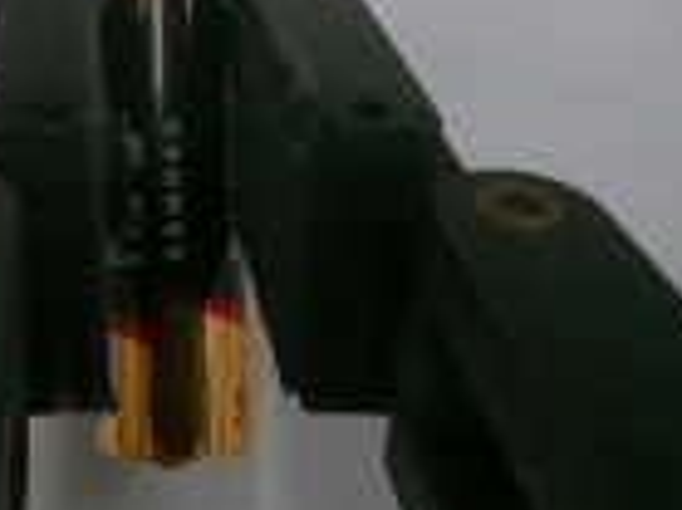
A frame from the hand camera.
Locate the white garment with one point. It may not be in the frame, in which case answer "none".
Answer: none
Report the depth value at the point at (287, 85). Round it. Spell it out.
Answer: nine centimetres
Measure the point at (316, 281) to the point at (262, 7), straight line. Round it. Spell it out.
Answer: three centimetres
